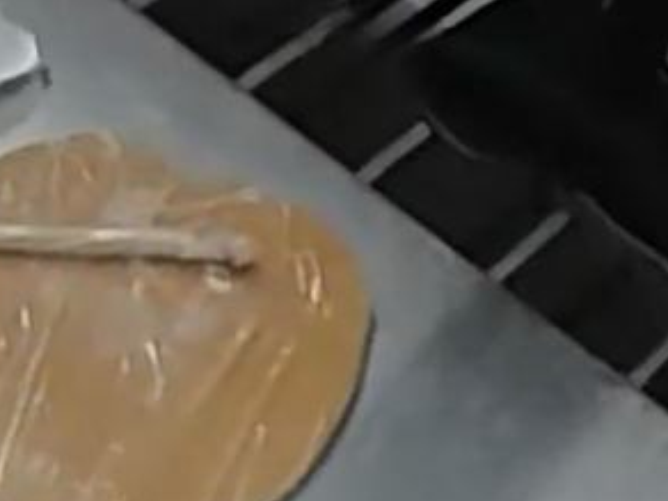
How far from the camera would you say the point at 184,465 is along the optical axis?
1.642ft

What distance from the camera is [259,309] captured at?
1.754 feet

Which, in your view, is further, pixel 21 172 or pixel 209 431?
pixel 21 172

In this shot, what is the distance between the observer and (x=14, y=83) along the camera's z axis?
1.995 feet

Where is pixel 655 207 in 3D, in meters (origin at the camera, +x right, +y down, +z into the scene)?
(0.123, -0.017, 0.639)

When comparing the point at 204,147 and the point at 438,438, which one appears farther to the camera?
the point at 204,147

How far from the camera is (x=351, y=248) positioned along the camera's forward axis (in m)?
0.548

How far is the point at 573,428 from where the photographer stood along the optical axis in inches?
20.57

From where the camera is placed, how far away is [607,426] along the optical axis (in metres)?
0.524

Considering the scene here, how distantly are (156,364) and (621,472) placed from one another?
147mm

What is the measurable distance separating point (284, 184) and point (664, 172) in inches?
5.89

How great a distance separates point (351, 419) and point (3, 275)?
12.2 cm

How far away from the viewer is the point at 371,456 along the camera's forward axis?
511 mm

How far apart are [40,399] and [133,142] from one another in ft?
0.353

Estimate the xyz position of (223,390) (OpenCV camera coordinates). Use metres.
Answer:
(-0.033, 0.042, 0.517)

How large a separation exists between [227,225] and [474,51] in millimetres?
128

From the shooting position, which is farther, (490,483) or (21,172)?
(21,172)

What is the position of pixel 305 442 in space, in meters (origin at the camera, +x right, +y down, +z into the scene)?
(-0.008, 0.057, 0.505)

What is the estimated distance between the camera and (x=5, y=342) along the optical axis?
0.534 metres

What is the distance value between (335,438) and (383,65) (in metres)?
0.184

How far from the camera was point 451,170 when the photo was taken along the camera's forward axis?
2.127ft
